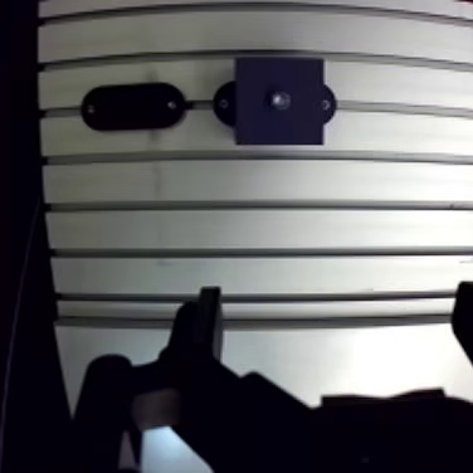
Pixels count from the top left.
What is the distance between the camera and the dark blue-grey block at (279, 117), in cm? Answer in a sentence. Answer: Seen from the camera, the dark blue-grey block at (279, 117) lies at a depth of 39.5cm.
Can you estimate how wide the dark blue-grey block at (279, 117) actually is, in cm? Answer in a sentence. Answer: A grasp on the dark blue-grey block at (279, 117) requires a jaw opening of about 7.1cm.
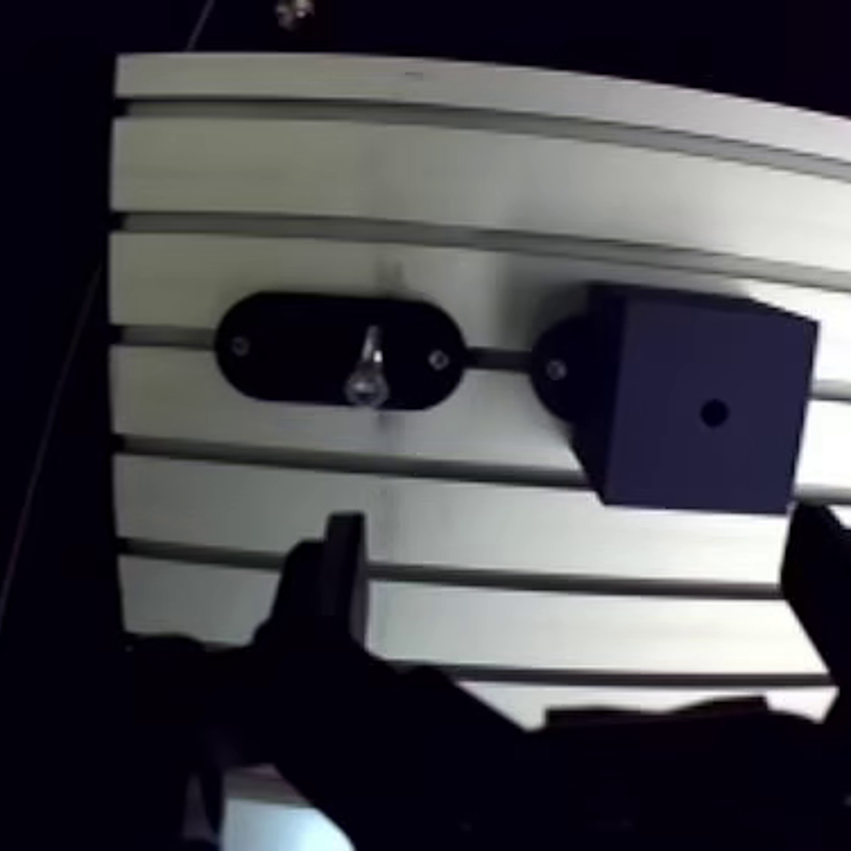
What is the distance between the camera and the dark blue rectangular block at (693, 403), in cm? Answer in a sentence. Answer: Seen from the camera, the dark blue rectangular block at (693, 403) lies at a depth of 29.8cm.
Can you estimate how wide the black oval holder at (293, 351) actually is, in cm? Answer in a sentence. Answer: A grasp on the black oval holder at (293, 351) requires a jaw opening of about 4.6cm.
